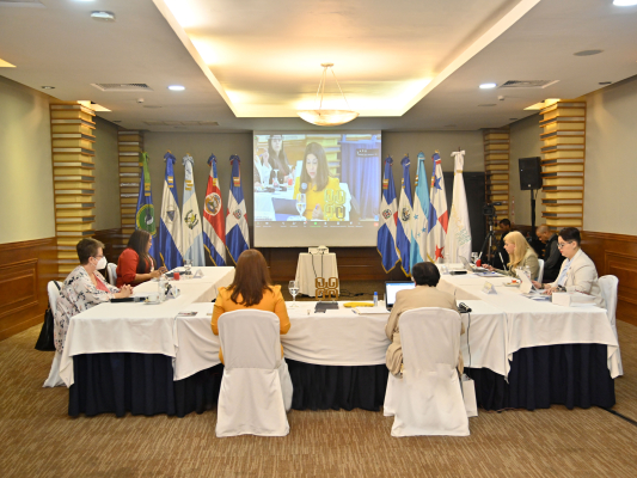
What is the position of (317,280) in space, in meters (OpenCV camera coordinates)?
(-0.02, 0.69, 8.57)

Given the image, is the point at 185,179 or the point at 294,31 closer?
the point at 294,31

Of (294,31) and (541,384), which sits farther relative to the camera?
(294,31)

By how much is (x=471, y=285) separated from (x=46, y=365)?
170 inches

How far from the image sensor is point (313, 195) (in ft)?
33.5

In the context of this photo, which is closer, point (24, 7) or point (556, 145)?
point (24, 7)

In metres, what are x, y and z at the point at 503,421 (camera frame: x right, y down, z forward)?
(1.30, 1.28, 3.56)

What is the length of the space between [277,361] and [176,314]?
925 mm

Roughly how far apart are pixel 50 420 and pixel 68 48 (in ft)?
10.9

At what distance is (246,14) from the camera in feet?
15.6

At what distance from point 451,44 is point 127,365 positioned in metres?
4.68

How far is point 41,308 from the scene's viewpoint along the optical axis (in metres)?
7.13

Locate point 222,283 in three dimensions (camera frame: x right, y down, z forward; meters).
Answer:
(-1.08, 0.51, 5.83)

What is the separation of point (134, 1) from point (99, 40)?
3.51ft

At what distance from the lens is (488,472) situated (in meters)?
2.88

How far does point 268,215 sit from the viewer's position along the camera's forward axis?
10.2 metres

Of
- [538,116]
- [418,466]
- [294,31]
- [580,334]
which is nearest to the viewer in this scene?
[418,466]

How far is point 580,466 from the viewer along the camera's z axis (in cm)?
292

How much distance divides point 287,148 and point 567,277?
668 cm

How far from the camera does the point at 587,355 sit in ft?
12.1

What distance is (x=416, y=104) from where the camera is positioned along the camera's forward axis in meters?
7.83

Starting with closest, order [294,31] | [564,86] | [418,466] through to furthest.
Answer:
[418,466] < [294,31] < [564,86]

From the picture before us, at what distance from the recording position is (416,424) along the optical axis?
3.35 metres
